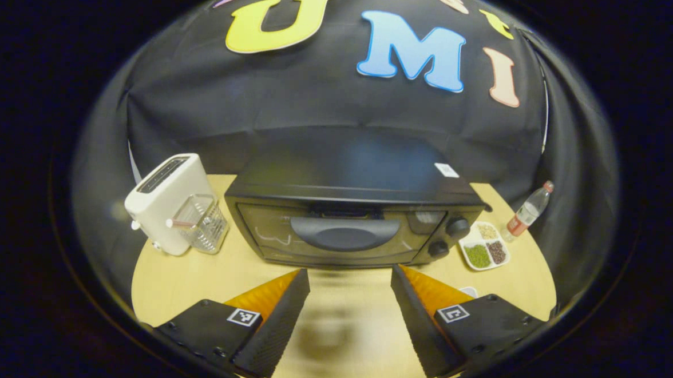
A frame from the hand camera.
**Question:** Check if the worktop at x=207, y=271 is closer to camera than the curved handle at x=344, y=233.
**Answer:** no

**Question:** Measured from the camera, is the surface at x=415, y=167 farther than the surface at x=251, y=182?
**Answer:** yes

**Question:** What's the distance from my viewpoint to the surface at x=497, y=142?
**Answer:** ~0.498 meters

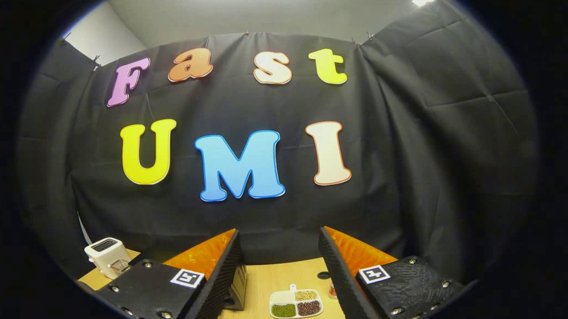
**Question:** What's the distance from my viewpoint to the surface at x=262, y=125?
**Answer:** ~0.693 meters

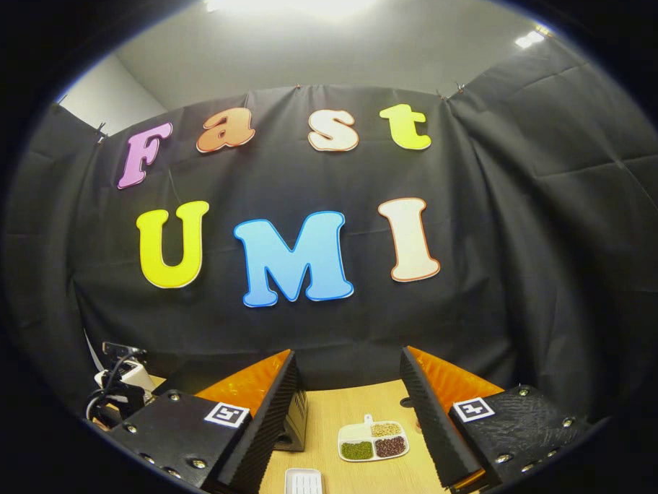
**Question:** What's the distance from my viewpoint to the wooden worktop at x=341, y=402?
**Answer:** ~0.518 meters

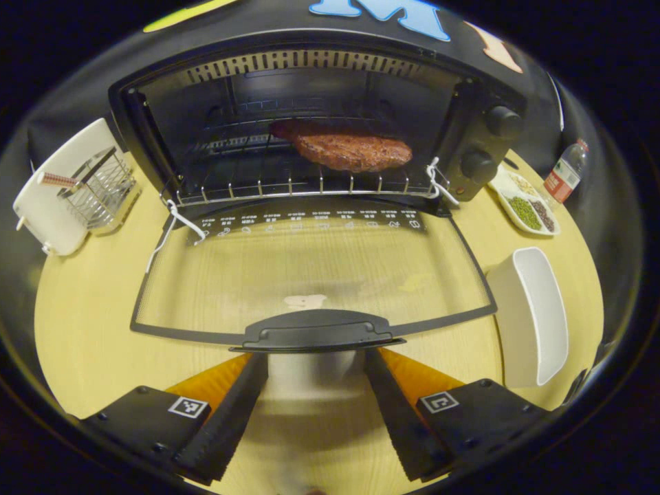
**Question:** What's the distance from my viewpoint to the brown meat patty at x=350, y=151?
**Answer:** ~0.157 meters

